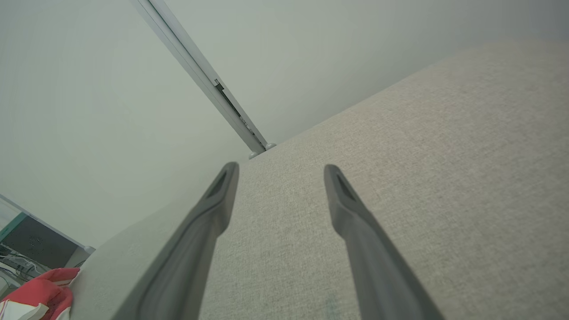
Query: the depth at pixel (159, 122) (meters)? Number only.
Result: 0.685
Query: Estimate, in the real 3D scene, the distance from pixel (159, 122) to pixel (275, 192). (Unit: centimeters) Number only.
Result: 56.0
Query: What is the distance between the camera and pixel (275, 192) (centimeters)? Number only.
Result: 30.5
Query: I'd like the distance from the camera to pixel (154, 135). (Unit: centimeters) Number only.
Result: 71.0
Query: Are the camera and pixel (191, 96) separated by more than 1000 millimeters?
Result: No.
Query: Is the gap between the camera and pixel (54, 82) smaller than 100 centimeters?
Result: Yes.
